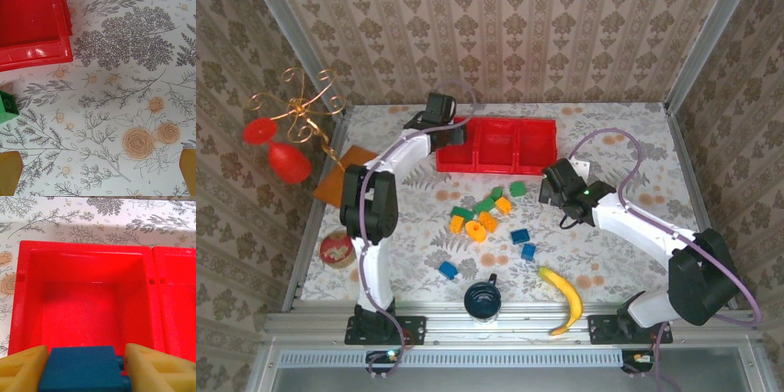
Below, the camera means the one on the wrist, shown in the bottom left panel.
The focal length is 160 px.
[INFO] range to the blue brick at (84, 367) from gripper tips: 1.5 centimetres
